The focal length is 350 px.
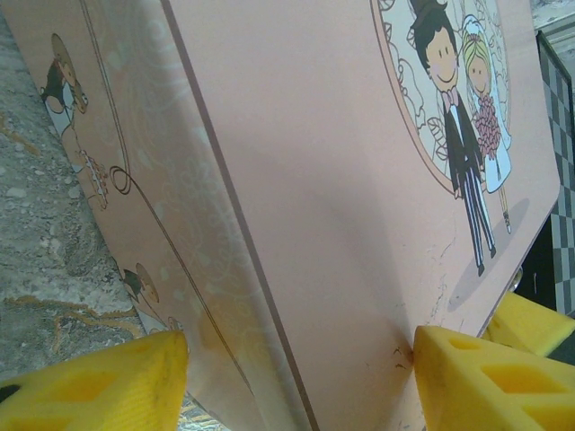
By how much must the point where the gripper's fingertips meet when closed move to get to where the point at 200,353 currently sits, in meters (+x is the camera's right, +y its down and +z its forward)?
(-0.025, 0.001, 0.000)

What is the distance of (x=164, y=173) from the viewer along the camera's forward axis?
0.069 meters

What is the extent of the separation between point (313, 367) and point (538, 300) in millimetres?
436

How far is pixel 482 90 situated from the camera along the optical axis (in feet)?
0.467

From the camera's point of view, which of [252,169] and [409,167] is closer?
[252,169]

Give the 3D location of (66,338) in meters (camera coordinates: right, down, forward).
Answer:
(-0.073, 0.040, 0.113)

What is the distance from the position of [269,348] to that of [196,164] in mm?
36

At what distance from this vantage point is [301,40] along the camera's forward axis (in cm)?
7.2

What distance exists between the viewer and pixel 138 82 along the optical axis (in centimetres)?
6.3

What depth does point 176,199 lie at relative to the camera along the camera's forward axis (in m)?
0.069

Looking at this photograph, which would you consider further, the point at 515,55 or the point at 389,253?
the point at 515,55

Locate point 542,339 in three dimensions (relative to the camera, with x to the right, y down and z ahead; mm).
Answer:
(121, 60, 169)

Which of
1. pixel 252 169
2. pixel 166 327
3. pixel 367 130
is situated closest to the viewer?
pixel 252 169

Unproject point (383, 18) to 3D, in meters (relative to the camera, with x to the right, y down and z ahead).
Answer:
(0.024, -0.053, 0.094)

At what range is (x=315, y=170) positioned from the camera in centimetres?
7.3

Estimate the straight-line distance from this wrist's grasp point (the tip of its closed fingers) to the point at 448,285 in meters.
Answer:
0.053

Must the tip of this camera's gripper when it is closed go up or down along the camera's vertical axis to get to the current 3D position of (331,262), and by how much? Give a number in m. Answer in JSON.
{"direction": "up", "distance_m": 0.025}

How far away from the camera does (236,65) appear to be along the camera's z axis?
62 mm

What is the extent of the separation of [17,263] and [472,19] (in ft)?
0.602

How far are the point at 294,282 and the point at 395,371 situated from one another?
4.2cm

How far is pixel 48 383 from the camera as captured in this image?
6.5 cm

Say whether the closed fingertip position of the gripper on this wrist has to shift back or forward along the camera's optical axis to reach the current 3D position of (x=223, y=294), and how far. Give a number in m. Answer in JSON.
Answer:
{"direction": "back", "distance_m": 0.023}

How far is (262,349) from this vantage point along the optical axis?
2.61 inches

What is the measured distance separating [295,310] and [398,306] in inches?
1.41

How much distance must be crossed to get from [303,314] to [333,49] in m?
0.058

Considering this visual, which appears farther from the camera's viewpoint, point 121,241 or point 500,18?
point 500,18

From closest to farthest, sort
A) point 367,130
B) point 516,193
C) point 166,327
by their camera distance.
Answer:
1. point 367,130
2. point 166,327
3. point 516,193
